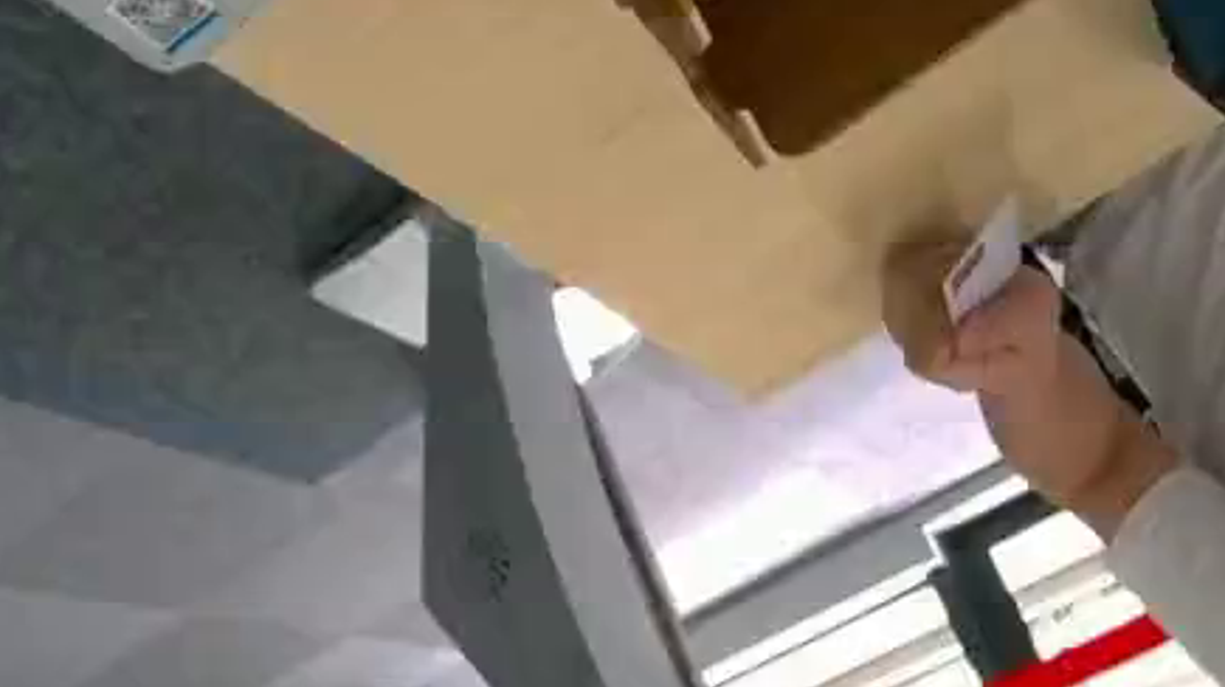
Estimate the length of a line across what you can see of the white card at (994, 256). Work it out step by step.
Physical size ~ 6.5 cm
Edges: (951, 315), (1019, 222)
Apparent size = sqrt((1019 - 951)**2 + (315 - 222)**2) = 115 px
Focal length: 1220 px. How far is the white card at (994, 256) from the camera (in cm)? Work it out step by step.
Distance from the camera = focal length * physical size / apparent size = 1220 * 6.5 / 115 = 69.0 cm
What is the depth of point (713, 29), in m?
0.35
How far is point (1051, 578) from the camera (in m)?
3.51
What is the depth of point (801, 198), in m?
0.60
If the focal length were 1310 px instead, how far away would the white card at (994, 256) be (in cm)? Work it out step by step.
Distance from the camera = focal length * physical size / apparent size = 1310 * 6.5 / 115 = 74.0 cm
